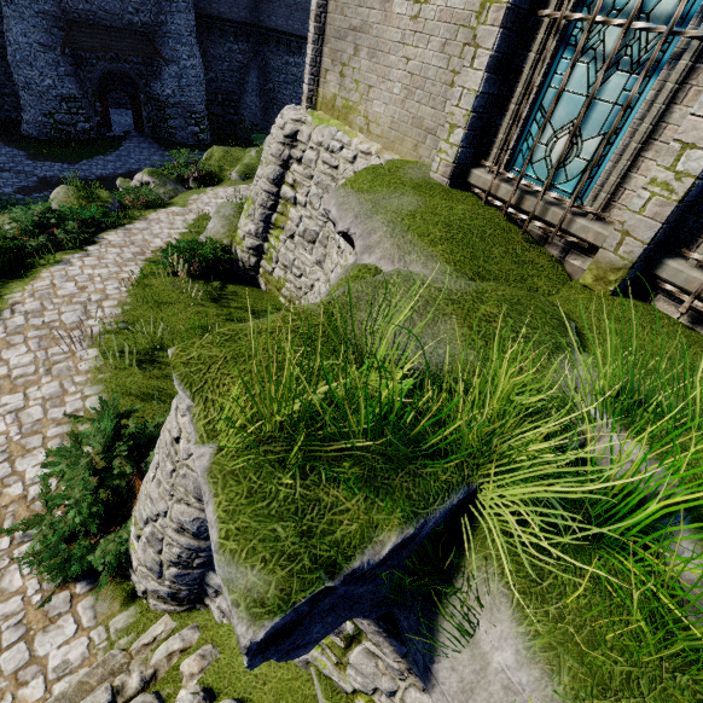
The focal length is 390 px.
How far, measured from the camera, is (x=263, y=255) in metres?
10.9

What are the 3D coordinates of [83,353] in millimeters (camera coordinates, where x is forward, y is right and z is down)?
(7831, -5553, 28)

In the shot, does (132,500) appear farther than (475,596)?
Yes

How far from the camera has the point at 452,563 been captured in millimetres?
2435

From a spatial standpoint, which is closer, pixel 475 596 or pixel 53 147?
pixel 475 596

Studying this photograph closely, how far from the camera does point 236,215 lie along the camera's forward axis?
1179 centimetres

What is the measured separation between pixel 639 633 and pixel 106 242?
47.1ft

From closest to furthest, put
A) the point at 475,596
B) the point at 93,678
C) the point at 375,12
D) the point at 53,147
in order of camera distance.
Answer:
the point at 475,596 → the point at 93,678 → the point at 375,12 → the point at 53,147

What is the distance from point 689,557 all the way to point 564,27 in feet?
19.5

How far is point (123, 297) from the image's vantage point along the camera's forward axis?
30.7 ft

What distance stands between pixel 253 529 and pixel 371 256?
12.3ft

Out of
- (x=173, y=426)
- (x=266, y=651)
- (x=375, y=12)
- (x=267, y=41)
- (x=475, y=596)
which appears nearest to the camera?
(x=266, y=651)

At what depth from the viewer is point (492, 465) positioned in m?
2.38

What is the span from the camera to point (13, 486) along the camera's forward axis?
5.78 metres

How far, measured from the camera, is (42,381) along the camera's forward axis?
7.20 metres

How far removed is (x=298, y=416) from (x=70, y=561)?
484 cm

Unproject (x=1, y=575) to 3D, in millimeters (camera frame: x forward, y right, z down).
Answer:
(4961, -4583, 2926)

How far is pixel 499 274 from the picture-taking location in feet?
16.4

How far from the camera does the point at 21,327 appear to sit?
798 cm

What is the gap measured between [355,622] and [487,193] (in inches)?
231

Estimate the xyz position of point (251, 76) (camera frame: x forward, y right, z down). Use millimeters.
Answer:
(31392, -8300, -22812)

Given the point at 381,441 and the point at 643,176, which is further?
the point at 643,176

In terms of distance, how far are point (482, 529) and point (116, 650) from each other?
4725 millimetres
